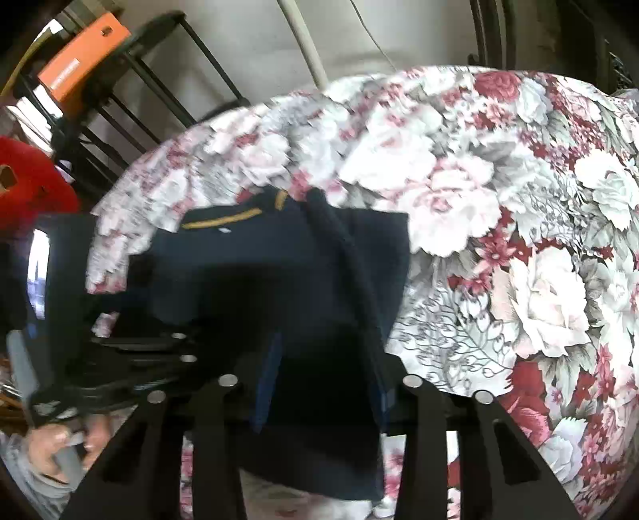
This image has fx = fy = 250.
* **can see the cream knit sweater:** False.
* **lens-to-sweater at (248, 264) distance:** 196 mm.
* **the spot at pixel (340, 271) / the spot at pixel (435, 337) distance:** 75 mm.
